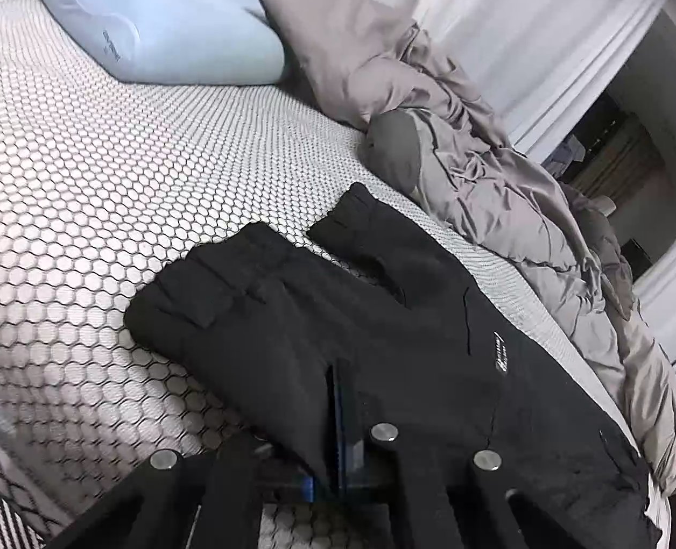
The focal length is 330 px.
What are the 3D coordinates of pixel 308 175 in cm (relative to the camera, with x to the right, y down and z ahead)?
(-3.6, -12.6, 40.6)

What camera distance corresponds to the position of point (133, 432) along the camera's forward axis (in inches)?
4.55

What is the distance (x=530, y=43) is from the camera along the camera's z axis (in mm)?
1348

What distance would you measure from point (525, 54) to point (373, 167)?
1736 mm

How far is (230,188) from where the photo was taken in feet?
0.936

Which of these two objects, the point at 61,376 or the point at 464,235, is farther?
the point at 464,235

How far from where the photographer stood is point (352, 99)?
627 mm

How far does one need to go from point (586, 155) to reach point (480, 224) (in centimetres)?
427.7

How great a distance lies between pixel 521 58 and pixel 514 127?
0.451 m

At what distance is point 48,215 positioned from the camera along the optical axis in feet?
0.473

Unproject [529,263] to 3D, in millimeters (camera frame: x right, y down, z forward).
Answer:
(513, -32, 783)

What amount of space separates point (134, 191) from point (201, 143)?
4.82 inches

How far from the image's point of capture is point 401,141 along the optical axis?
58.5cm

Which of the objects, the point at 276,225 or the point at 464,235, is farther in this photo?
the point at 464,235

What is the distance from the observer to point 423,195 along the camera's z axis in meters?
0.599

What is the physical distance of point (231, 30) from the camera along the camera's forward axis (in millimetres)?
414

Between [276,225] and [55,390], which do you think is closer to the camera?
[55,390]

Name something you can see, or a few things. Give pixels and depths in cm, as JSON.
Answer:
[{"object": "crumpled grey duvet", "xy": [497, 185], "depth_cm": 76.2}, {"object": "light blue pillow", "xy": [157, 24], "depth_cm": 30.0}]
